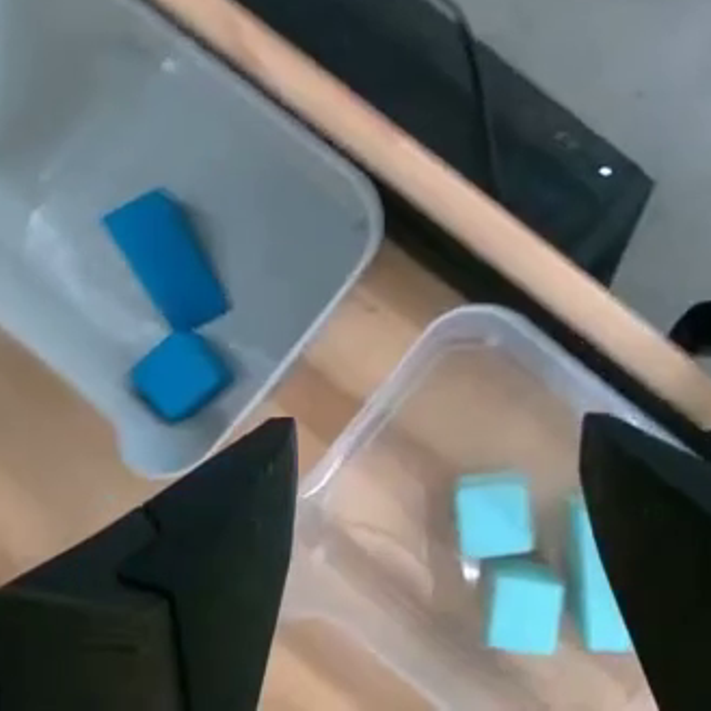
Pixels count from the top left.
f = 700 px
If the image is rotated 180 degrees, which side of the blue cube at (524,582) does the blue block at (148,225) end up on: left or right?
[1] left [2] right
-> [2] right
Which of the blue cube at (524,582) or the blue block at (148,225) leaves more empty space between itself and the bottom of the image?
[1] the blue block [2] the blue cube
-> [1] the blue block
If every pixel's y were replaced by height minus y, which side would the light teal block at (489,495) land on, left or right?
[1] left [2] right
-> [2] right
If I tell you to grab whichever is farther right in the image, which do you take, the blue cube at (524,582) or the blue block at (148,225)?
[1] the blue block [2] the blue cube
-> [2] the blue cube
